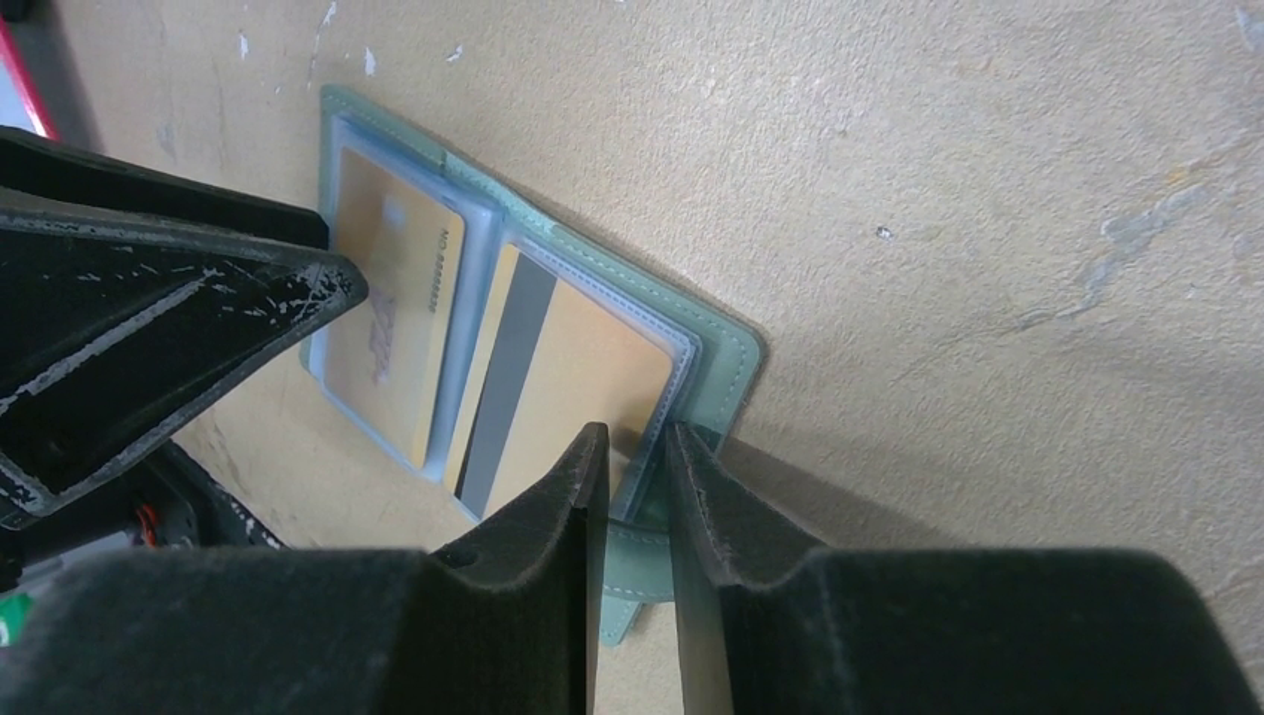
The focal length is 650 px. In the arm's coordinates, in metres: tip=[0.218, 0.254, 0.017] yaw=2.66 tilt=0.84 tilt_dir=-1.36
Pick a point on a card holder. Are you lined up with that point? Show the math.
Card holder: at (726, 346)
Going straight down, the gripper lands at: (647, 429)
Error right in the picture ≈ 0.018 m
Error up in the picture ≈ 0.022 m
Picture right, in the arm's axes = (cos(yaw), sin(yaw)) = (cos(2.66), sin(2.66)) = (-0.886, 0.463)
Picture up, in the arm's axes = (-sin(yaw), cos(yaw)) = (-0.463, -0.886)
Move = error right × picture right + error up × picture up = 0.018 × (-0.886, 0.463) + 0.022 × (-0.463, -0.886) = (-0.026, -0.011) m
Goal = tip + move = (0.218, 0.254) + (-0.026, -0.011) = (0.192, 0.243) m
Length of the move = √((-0.026)² + (-0.011)²) = 0.028 m
Lined up (within 0.02 m)? 0.028 ≥ 0.02, so no
